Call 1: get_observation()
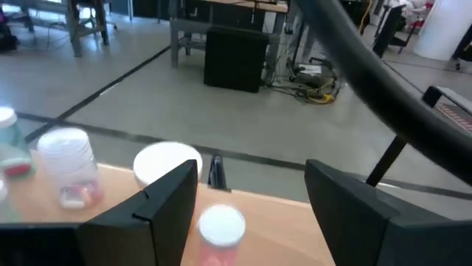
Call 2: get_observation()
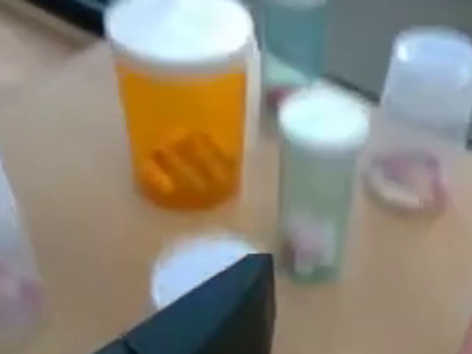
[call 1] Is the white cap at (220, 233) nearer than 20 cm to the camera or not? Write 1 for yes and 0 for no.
1
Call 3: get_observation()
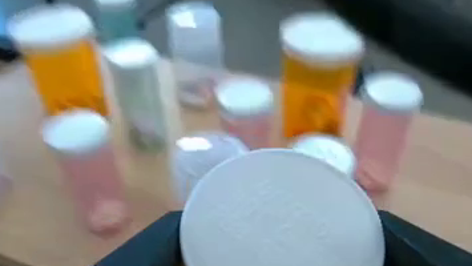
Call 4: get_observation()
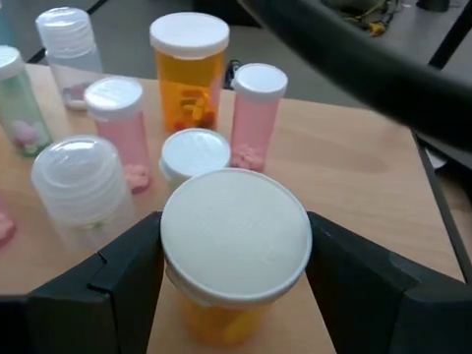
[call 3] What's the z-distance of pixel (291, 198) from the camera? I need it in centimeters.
9.5 cm
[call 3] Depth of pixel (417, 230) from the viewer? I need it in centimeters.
9.1 cm
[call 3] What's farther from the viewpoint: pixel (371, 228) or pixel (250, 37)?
pixel (250, 37)
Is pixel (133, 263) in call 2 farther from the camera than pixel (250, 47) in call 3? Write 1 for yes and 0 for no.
0
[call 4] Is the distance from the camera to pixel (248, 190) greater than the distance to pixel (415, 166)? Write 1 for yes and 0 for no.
0
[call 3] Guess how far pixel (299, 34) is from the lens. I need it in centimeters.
24.3 cm
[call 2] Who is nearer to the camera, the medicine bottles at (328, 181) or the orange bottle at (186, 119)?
the medicine bottles
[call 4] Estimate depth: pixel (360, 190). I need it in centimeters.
20.3 cm
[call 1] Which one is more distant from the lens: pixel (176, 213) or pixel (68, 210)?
pixel (68, 210)
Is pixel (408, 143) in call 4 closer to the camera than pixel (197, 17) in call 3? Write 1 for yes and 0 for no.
1
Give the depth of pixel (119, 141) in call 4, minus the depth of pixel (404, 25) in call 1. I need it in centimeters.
-384.6 cm
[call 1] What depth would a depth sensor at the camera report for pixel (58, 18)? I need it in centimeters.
304.7 cm
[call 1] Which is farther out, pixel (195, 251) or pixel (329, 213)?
pixel (195, 251)
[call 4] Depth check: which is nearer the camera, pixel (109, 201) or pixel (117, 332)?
pixel (117, 332)
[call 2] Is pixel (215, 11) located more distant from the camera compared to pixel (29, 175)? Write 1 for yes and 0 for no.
0
